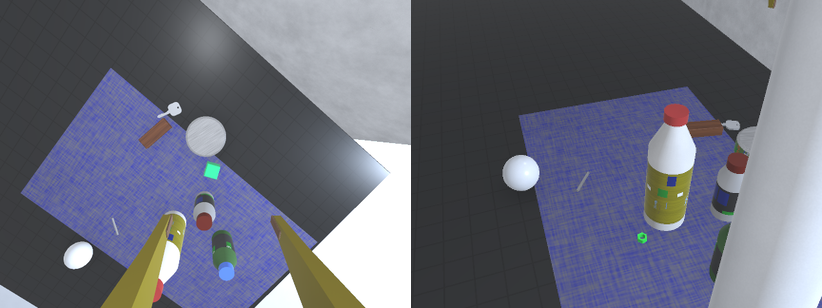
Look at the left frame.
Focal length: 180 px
The block at pixel [155, 132] sits 39.3cm from the camera.
In this image, the depth of pixel [16, 82] is roughly 39.5cm.
The camera is separated from the can at pixel [205, 136] by 37.9cm.
From the viewpoint of this photo, the bottle at pixel [204, 211] is 35.1cm away.
The vector from the can at pixel [205, 136] to the key at pixel [172, 110] has a length of 9.7cm.
